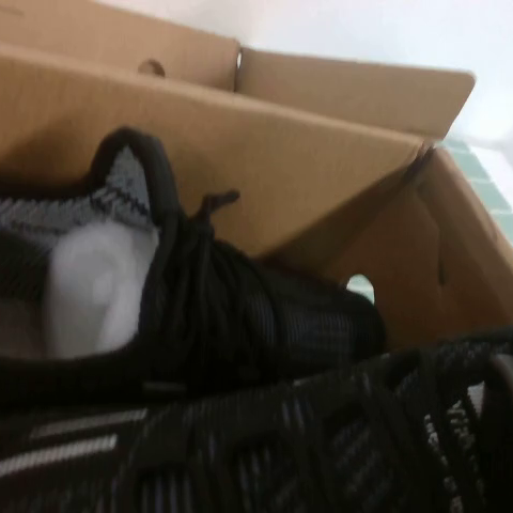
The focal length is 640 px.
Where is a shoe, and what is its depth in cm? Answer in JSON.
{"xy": [102, 294], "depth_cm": 22.1}
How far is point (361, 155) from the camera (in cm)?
29.3
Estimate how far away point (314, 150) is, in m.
0.277
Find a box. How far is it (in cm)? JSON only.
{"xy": [348, 187], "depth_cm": 31.1}
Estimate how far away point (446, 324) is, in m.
0.309
